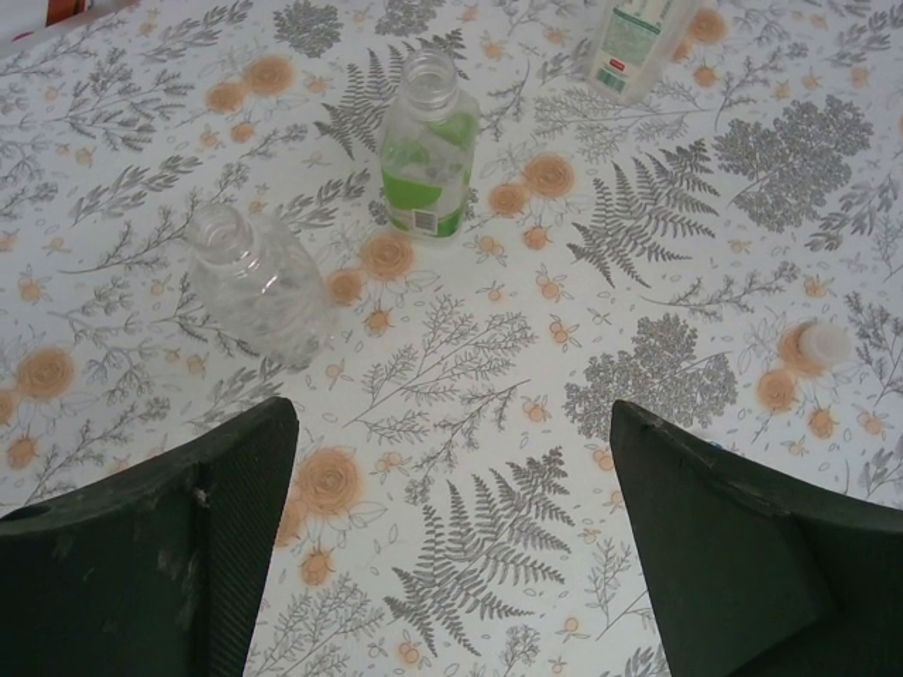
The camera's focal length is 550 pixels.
[request] Can you estimate how wide the green-tinted bottle actually is?
[reply] 58 mm
[request] Looking at this photo, what's the depth of the green-tinted bottle?
[reply] 315 mm
